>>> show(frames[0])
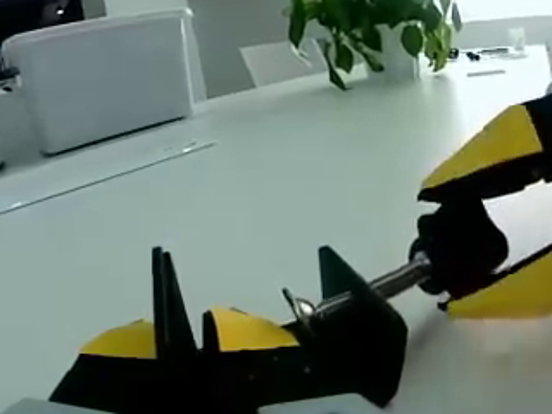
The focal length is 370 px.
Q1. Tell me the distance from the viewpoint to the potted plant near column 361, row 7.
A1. Approximately 0.645 m

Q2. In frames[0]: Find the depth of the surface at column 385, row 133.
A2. Approximately 0.384 m

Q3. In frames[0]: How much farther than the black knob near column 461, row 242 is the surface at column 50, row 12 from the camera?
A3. Approximately 3.785 m

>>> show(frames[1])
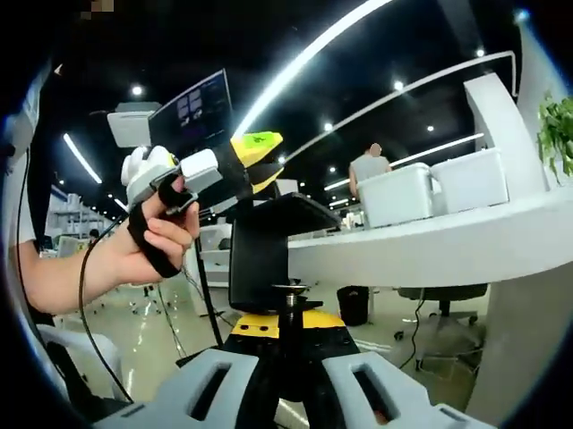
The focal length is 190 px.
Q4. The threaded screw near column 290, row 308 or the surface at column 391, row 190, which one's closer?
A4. The threaded screw near column 290, row 308

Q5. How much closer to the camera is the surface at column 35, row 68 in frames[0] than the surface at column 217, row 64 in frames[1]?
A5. 1.211 m

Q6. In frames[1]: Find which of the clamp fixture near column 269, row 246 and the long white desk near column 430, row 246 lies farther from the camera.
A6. The clamp fixture

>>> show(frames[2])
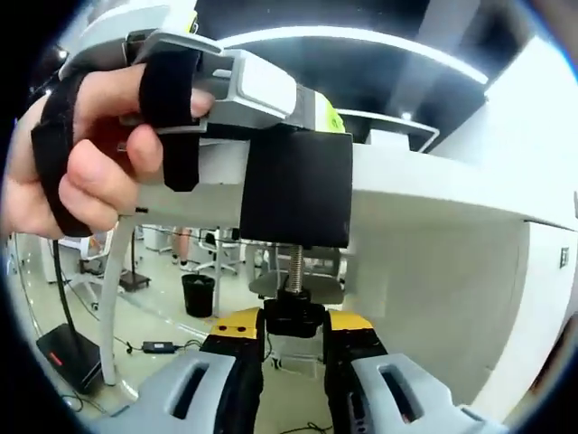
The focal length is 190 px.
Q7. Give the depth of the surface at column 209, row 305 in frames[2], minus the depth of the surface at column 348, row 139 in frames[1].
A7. -2.969 m

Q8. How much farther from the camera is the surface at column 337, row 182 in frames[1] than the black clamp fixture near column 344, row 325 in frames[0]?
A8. 5.669 m

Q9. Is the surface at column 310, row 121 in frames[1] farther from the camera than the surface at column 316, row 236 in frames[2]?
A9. Yes

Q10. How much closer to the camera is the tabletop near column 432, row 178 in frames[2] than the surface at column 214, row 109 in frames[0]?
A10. 0.744 m

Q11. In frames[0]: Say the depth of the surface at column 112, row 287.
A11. Approximately 0.182 m

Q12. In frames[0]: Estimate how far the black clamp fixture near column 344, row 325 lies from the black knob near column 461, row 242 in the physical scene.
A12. Approximately 0.047 m

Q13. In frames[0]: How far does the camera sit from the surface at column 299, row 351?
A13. Approximately 0.084 m

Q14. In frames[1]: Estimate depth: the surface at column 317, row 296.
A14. Approximately 2.218 m

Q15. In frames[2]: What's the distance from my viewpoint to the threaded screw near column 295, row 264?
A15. Approximately 0.105 m

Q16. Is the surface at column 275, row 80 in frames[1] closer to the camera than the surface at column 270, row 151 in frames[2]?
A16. No

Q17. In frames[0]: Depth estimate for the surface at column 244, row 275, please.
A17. Approximately 0.184 m

